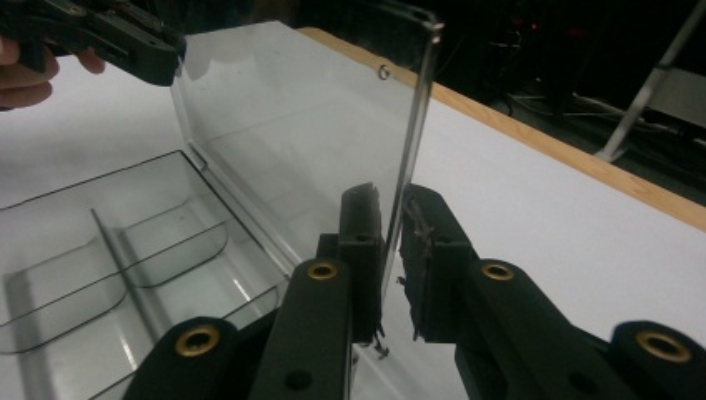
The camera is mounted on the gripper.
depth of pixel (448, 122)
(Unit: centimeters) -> 38.2 centimeters
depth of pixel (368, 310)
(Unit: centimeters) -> 7.7 centimeters
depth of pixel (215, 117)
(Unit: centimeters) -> 19.7 centimeters
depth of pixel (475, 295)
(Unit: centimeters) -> 6.6 centimeters
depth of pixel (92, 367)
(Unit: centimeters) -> 17.5 centimeters
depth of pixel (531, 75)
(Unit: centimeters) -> 177.3 centimeters
